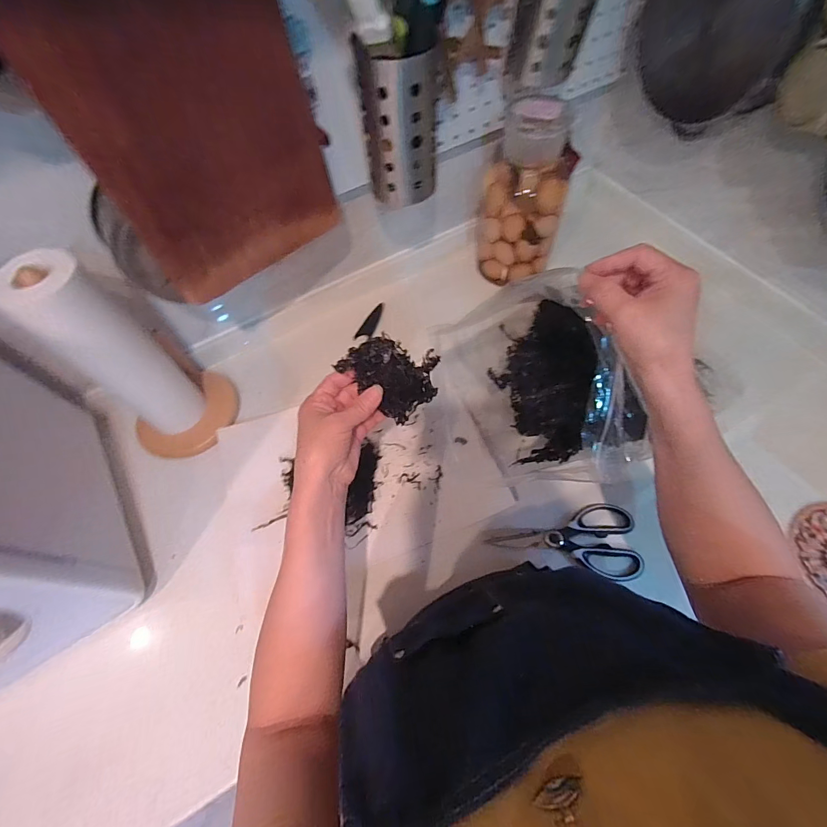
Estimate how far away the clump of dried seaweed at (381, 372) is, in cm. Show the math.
Edge pixels: (362, 341), (429, 402)
Actual size ~ 8.5 cm
Size in pixels = sqrt((429 - 362)**2 + (402 - 341)**2) = 91 px
Focal length ~ 380 px
Distance = focal length * actual size / size in pixels = 380 * 8.5 / 91 = 35.5 cm
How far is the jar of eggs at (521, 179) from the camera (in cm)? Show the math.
Edge pixels: (553, 95), (496, 285)
Actual size ~ 34.9 cm
Size in pixels = sqrt((553 - 496)**2 + (285 - 95)**2) = 198 px
Distance = focal length * actual size / size in pixels = 380 * 34.9 / 198 = 67.0 cm
